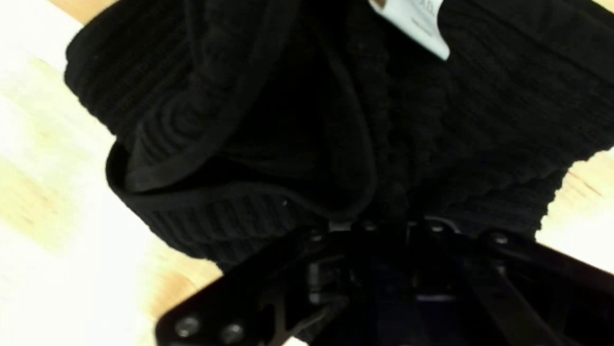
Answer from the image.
**how far is the point at column 8, row 334 from the point at column 592, row 148 in real life
(in cm) No need to be exact.**
29 cm

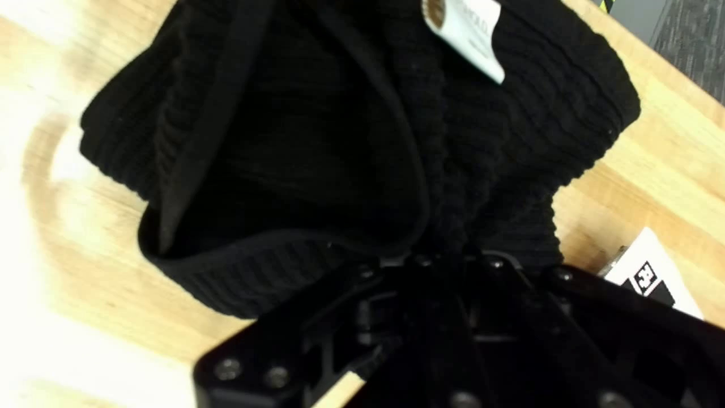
**how far is the point at column 95, row 264 from the point at column 41, row 37 in real life
(in cm) No need to be exact.**
11 cm

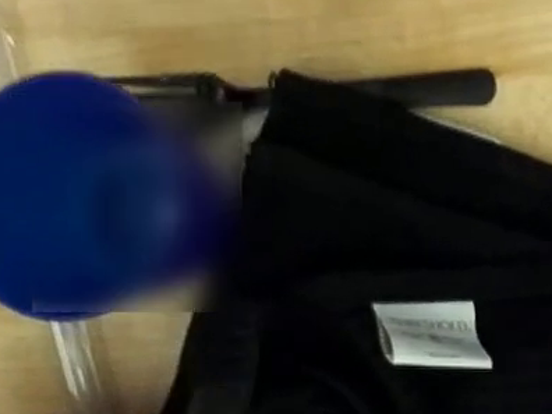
**how far is the point at column 31, row 361 from the point at column 73, row 286 in real life
(in cm) No need to be exact.**
12 cm

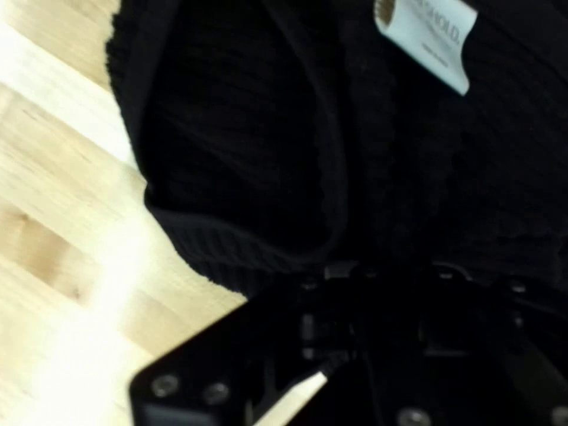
**how far is the point at column 70, row 64 from the point at column 492, row 92 in real life
(in cm) No need to be exact.**
21 cm

